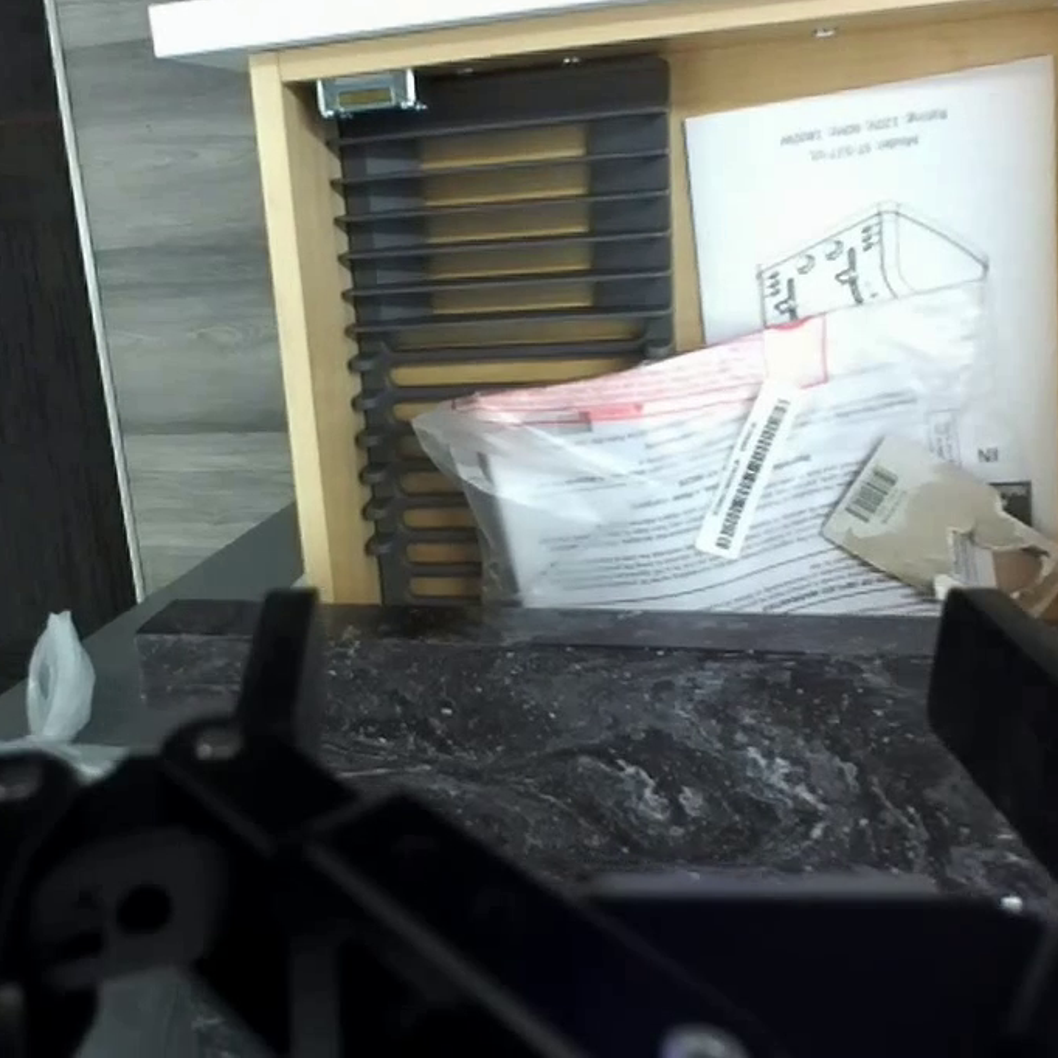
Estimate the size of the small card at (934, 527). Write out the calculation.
Real size: about 9.9 cm
Edge pixels: (854, 481), (1055, 596)
Size in the image = sqrt((1055 - 854)^2 + (596 - 481)^2) = 232 px
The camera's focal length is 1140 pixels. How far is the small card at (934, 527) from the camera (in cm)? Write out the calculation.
Depth = focal length * real size / size in the image = 1140 * 9.9 / 232 = 48.6 cm
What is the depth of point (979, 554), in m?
0.512
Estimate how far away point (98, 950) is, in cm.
11.4
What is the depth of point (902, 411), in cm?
50.7
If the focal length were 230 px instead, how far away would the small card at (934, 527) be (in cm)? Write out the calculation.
Depth = focal length * real size / size in the image = 230 * 9.9 / 232 = 9.8 cm
